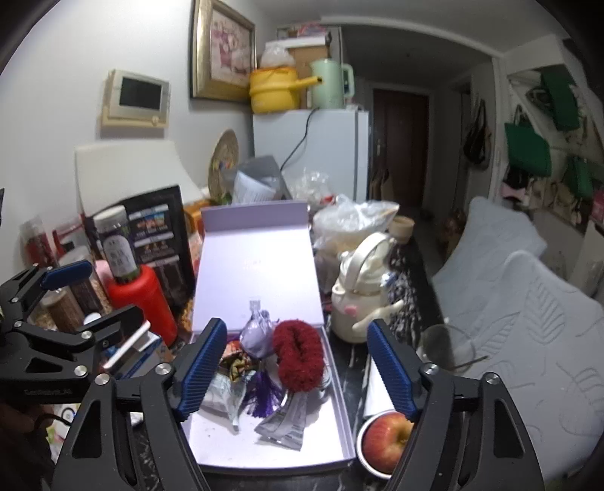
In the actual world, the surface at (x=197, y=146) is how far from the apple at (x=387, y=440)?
Around 91.9 cm, point to point.
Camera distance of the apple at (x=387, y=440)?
About 17.5 cm from the camera.
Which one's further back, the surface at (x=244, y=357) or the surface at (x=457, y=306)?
The surface at (x=457, y=306) is the more distant one.
